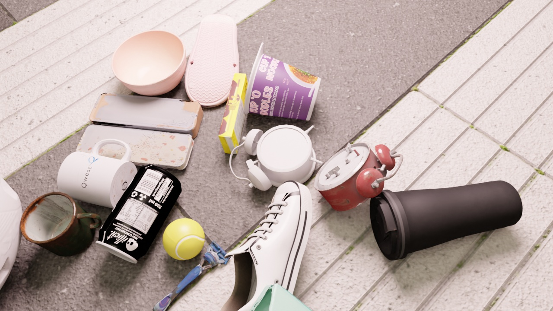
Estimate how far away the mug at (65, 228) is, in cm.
64.3
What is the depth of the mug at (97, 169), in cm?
68.8
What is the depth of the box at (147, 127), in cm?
76.0
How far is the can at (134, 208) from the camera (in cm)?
64.8
